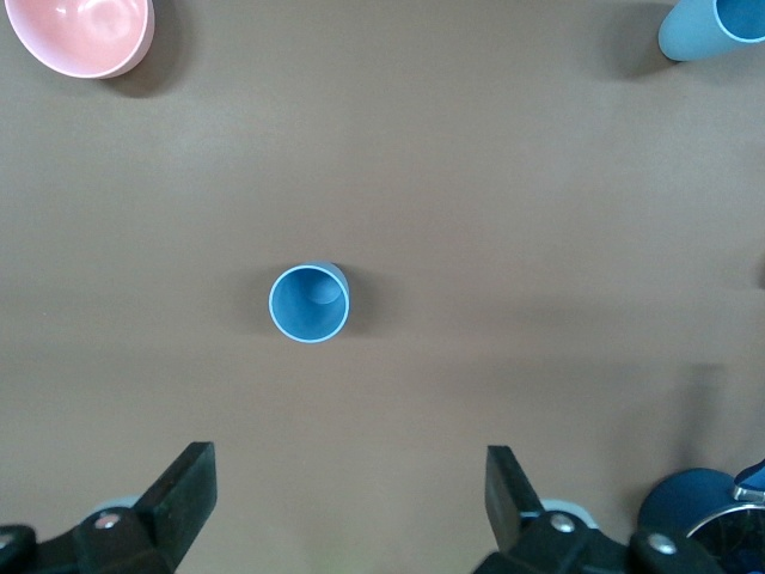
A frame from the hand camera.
the cup at column 308, row 299 from gripper fingertips: 15.7 inches
